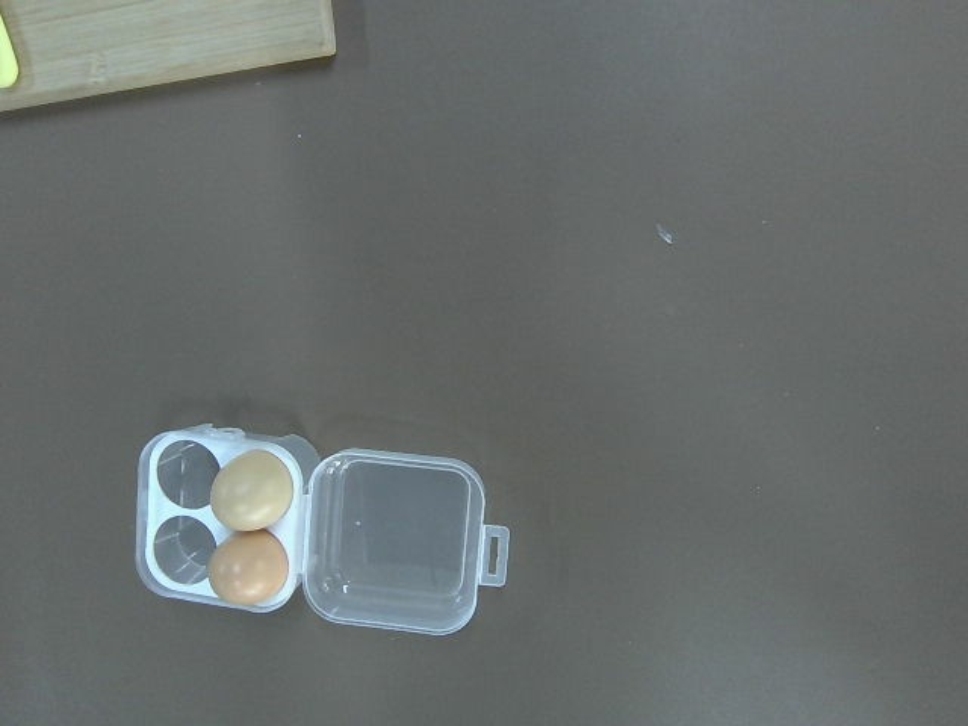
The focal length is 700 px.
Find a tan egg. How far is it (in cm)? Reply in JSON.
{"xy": [253, 484], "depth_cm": 38.7}
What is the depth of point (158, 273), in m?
0.437
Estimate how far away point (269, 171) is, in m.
0.419
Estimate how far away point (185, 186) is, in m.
0.428
